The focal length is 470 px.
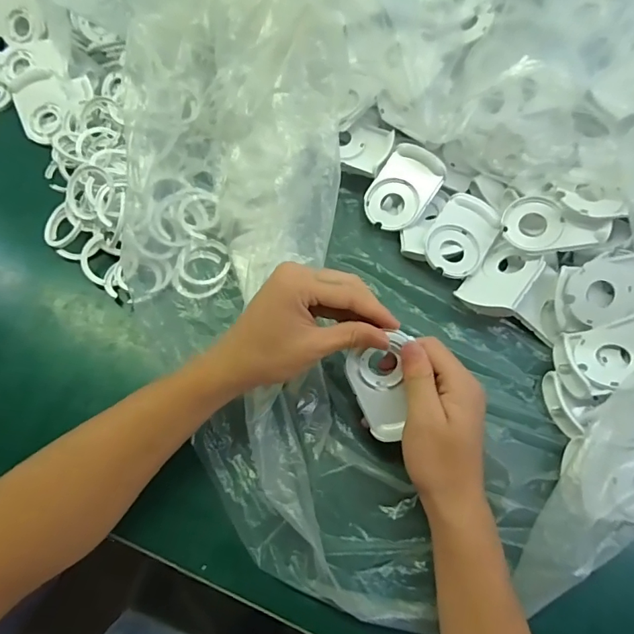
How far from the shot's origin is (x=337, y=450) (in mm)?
364

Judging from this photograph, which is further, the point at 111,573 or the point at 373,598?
the point at 111,573

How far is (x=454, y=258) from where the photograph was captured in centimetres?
44.6

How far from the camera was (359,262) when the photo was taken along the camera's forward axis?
1.489 ft

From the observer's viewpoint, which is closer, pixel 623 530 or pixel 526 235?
pixel 623 530

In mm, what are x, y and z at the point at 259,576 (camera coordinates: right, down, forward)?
(-43, 193, 348)

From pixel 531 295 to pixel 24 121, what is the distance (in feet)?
1.883

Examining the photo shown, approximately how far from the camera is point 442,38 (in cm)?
46.8

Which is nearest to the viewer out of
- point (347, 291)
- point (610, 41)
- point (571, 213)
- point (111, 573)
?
point (347, 291)

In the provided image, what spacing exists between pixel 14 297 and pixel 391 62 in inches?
17.09

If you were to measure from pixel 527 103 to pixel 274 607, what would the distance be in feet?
1.639

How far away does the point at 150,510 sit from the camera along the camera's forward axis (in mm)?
346

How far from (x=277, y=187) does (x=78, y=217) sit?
20.4 centimetres

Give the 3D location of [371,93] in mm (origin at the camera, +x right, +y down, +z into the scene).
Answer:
(55, -227, 475)

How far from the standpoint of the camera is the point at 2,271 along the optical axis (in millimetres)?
453

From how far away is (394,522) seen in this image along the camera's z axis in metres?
0.348

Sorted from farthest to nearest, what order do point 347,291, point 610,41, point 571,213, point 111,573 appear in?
point 111,573
point 610,41
point 571,213
point 347,291

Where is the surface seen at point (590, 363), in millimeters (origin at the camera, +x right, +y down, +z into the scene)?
(220, 38, 378)

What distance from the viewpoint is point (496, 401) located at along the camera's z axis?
0.397m

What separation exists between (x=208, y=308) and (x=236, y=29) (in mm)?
260

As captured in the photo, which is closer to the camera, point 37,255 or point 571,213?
point 571,213

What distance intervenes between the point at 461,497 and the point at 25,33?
688 millimetres

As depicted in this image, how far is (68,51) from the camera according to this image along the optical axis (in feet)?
1.773
